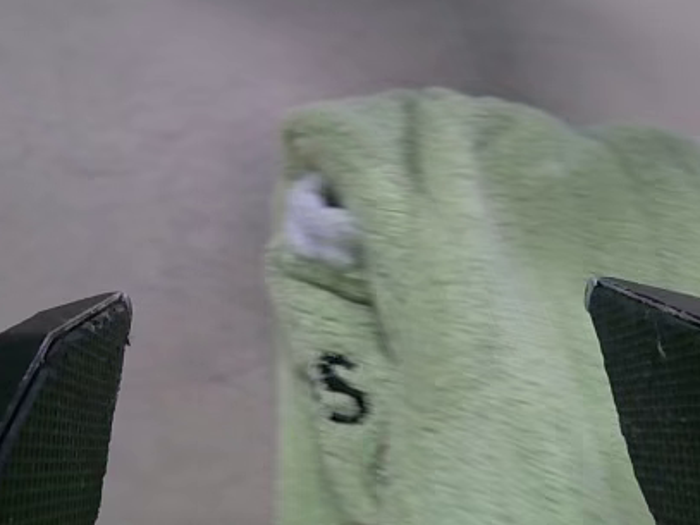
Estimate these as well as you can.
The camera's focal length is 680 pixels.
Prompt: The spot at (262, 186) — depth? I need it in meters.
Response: around 0.173 m

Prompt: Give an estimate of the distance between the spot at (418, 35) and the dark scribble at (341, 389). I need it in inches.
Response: around 4.8 in

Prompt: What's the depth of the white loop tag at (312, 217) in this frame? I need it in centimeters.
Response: around 15.6 cm

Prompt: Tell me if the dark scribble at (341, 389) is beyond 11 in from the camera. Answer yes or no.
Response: no

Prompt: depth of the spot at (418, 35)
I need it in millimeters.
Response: around 215 mm

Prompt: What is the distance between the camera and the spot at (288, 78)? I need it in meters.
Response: around 0.192 m

